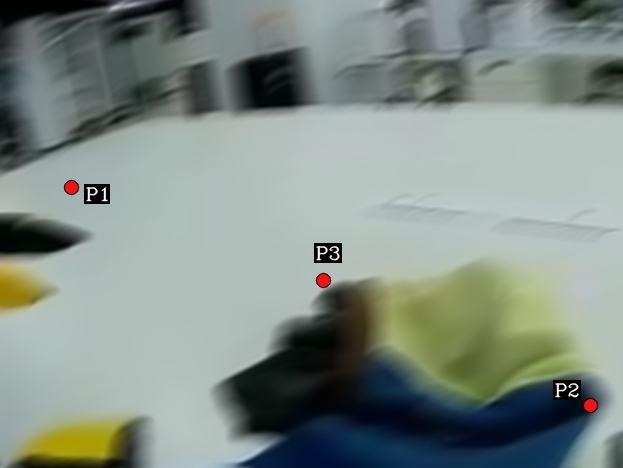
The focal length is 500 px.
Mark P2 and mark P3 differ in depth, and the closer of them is mark P2.
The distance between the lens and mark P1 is 1.099 metres.
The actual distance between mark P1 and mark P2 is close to 1.165 metres.
